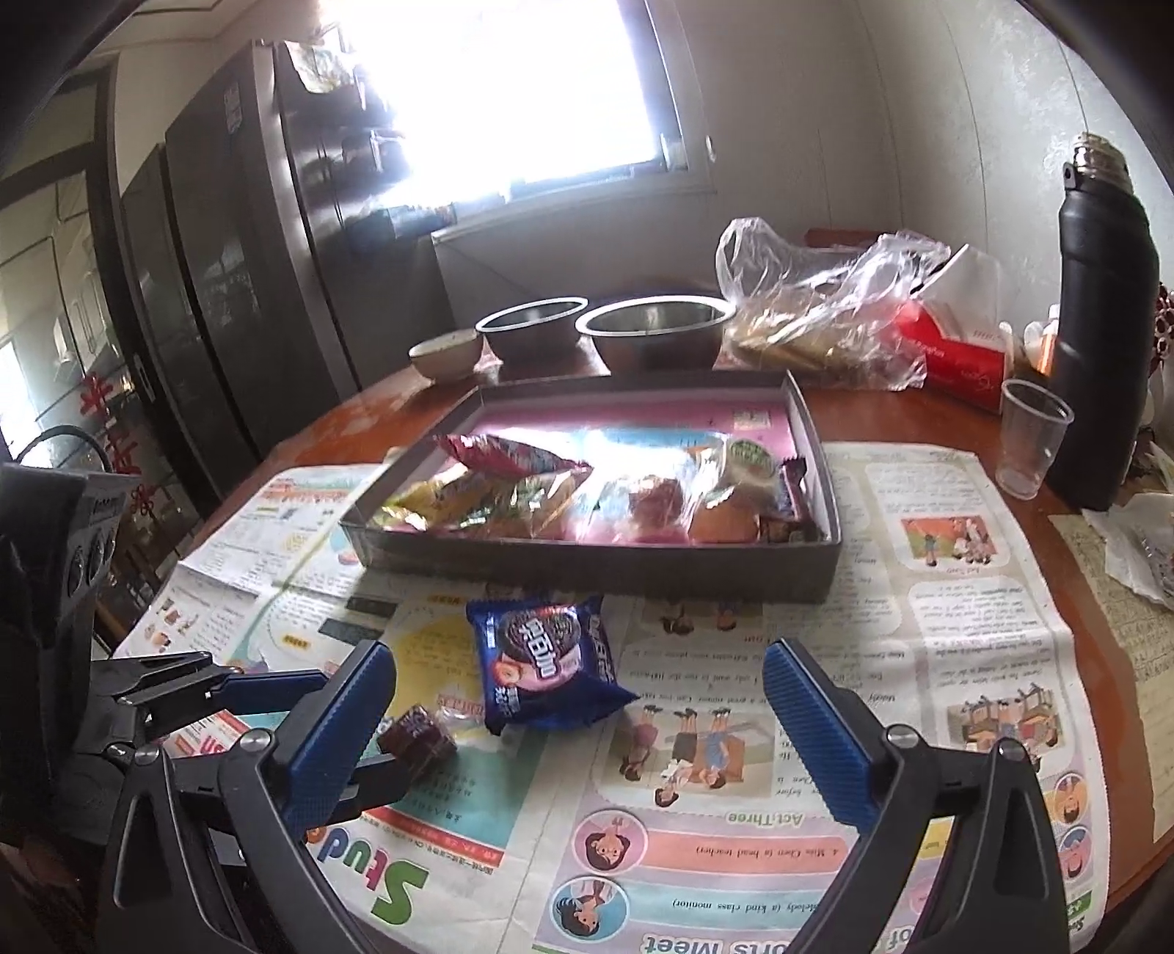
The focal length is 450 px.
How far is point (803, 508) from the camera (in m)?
0.220
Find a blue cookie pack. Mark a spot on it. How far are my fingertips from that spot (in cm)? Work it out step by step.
Where the fingertips would meet: pixel (586, 637), depth: about 12.9 cm
Blue cookie pack: pixel (548, 671), depth: about 17.8 cm
Forward = object depth - fingertip depth = 17.8 - 12.9 = 4.9 cm
Right of the fingertips: about -1.5 cm
Down from the fingertips: about 2.8 cm
Straight-line distance = sqrt(forward^2 + right^2 + down^2) = sqrt(4.9^2 + (-1.5)^2 + 2.8^2) = 5.8 cm
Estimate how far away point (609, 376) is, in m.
0.403
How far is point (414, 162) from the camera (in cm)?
89.8
